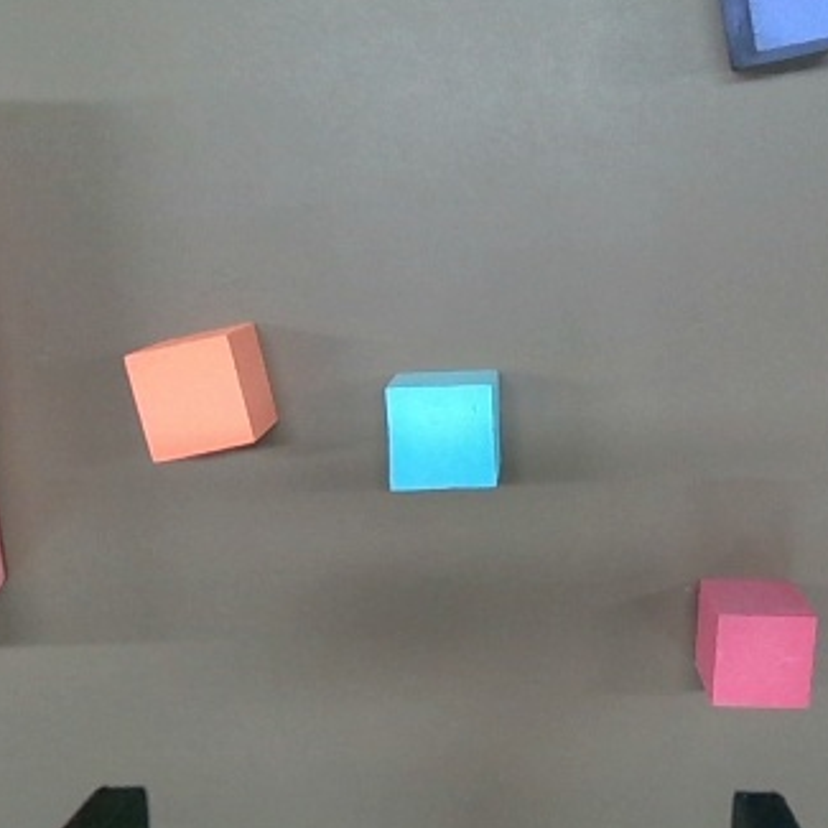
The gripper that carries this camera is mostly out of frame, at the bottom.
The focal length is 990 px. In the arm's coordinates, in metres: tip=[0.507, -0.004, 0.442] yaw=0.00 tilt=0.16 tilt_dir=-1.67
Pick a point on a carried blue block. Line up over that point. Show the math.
Carried blue block: pixel (439, 411)
Spot straight below the gripper: (500, 360)
Error right in the picture ≈ -0.032 m
Error up in the picture ≈ -0.017 m
Picture right, in the arm's axes = (cos(yaw), sin(yaw)) = (cos(0.00), sin(0.00)) = (1.000, 0.000)
Picture up, in the arm's axes = (-sin(yaw), cos(yaw)) = (0.000, 1.000)
Move = error right × picture right + error up × picture up = -0.032 × (1.000, 0.000) + (-0.017) × (0.000, 1.000) = (-0.032, -0.017) m
Target = tip + move = (0.507, -0.004) + (-0.032, -0.017) = (0.475, -0.021) m
Length of the move = √((-0.032)² + (-0.017)²) = 0.036 m
Lined up before moving (within 0.02 m)? 0.036 ≥ 0.02, so no
